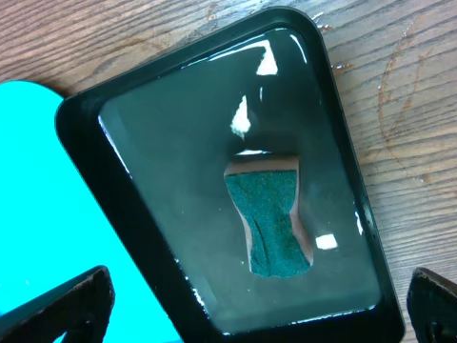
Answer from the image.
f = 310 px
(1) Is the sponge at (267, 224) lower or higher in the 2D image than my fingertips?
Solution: In the 2D image, the sponge at (267, 224) appears higher than the fingertips.
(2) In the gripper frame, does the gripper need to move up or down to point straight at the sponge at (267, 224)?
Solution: Move the gripper down.
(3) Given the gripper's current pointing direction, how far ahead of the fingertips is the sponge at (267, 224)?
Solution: Around 12.4 cm to go.
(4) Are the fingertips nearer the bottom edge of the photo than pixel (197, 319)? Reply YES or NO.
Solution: NO.
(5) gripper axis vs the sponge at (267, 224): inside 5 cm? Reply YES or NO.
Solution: NO.
